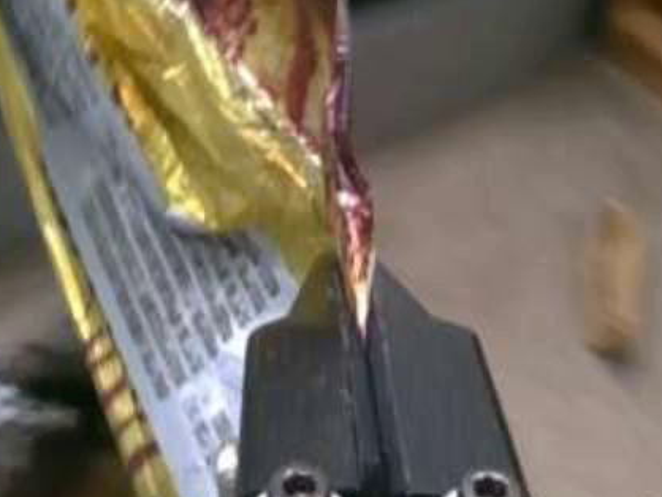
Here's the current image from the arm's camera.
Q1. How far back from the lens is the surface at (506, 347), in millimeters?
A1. Somewhere near 1020mm.

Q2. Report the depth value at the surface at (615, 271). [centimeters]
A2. The camera is 102cm from the surface at (615, 271).

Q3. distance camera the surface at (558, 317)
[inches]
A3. Approximately 42in.

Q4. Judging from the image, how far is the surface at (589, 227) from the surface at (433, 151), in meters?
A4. Best guess: 0.26m.

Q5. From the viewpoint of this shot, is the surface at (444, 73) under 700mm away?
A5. no

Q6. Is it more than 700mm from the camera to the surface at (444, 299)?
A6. yes

